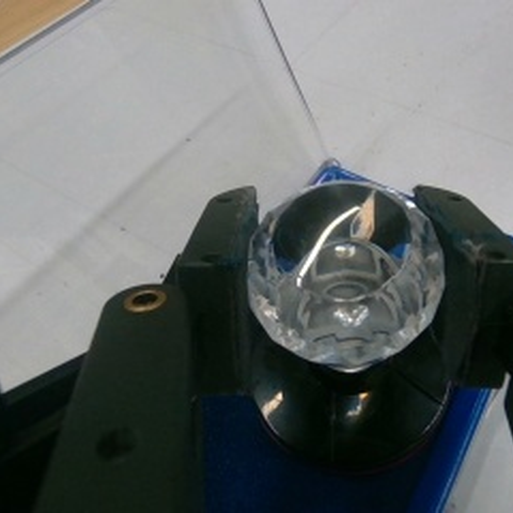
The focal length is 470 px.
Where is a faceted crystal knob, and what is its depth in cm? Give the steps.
Location: (345, 251)
Opposite edges: (259, 317), (433, 230)
Size in the image = √((433 - 259)² + (317 - 230)²) = 195 px
Real size ≈ 3.7 cm
Depth = focal length · real size / size in the image = 470 · 3.7 / 195 = 8.9 cm
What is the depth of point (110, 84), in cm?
23.8
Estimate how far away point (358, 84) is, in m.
0.229
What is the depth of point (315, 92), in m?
0.227
